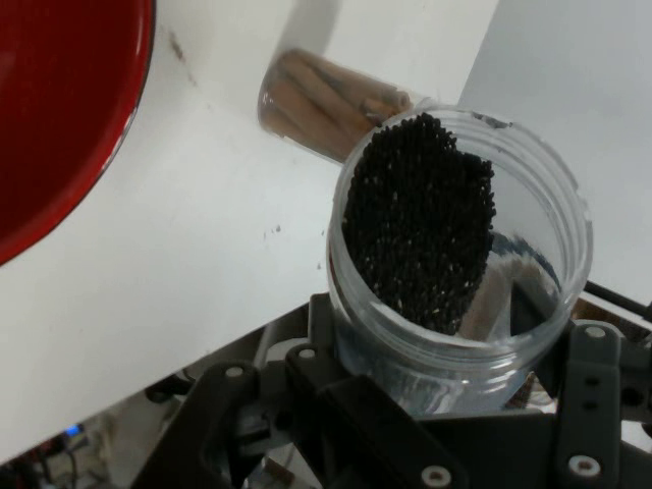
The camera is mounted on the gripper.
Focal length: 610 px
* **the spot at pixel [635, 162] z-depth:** 0.83m.
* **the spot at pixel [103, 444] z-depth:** 1.37m.
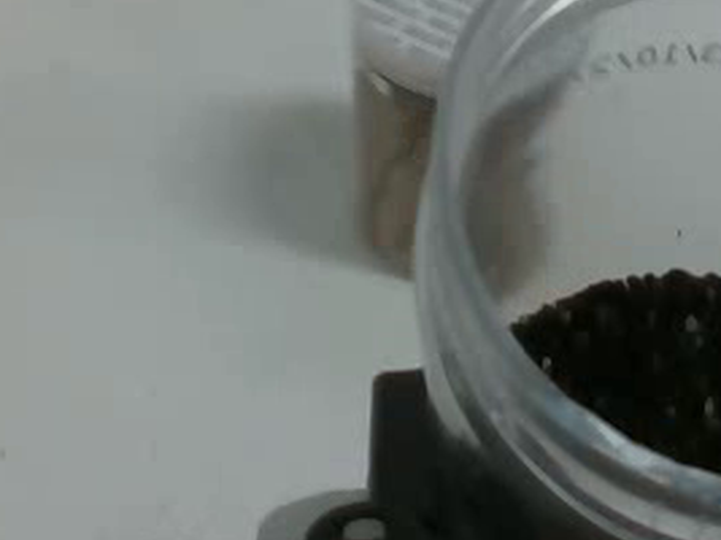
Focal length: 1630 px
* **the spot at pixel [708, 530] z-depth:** 0.15m.
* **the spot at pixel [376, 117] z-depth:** 0.48m.
